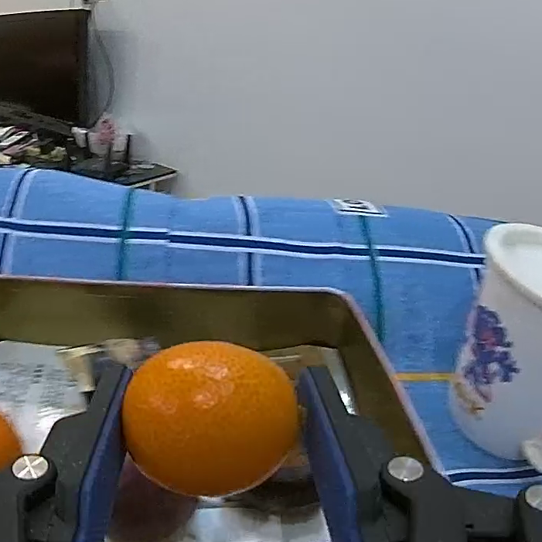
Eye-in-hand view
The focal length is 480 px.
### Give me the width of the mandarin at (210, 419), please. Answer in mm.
I'd say 39mm.

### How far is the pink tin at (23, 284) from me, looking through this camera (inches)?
It's about 9.0in away.

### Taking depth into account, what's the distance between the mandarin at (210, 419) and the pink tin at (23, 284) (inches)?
roughly 6.6in

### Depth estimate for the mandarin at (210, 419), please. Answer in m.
I'd estimate 0.093m.

